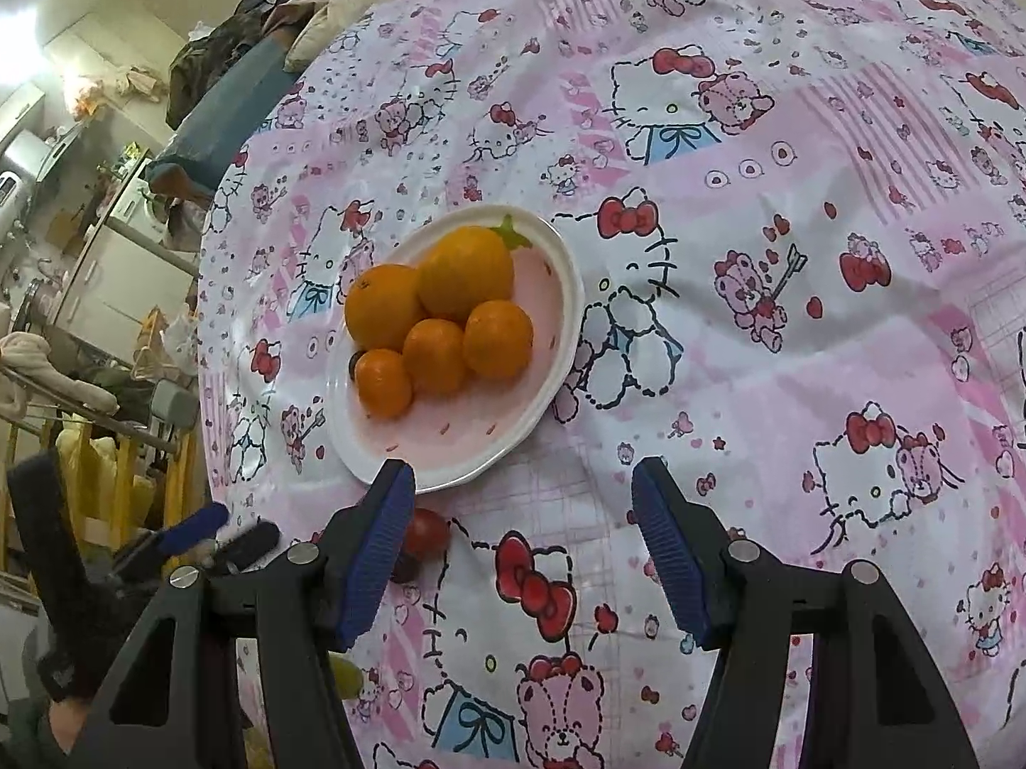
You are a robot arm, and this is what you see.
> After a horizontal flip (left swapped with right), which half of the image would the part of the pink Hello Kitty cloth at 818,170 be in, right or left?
left
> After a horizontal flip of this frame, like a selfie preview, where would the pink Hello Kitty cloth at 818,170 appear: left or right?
left
